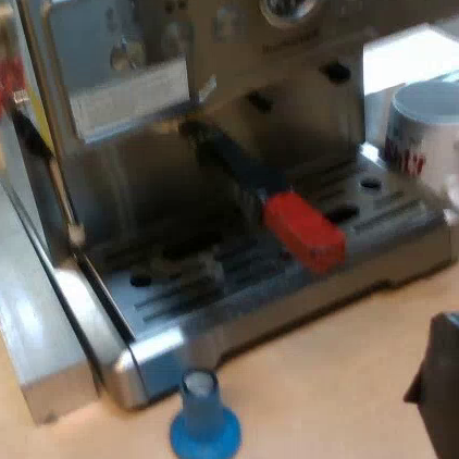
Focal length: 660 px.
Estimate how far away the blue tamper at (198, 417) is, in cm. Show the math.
Physical size ≈ 4.4 cm
Opposite edges: (175, 416), (238, 421)
Apparent size = √((238 - 175)² + (421 - 416)²) = 63 px
Distance = focal length × physical size / apparent size = 660 × 4.4 / 63 = 46.1 cm
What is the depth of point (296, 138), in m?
0.592
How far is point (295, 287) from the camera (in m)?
0.501
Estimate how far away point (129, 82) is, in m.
0.359
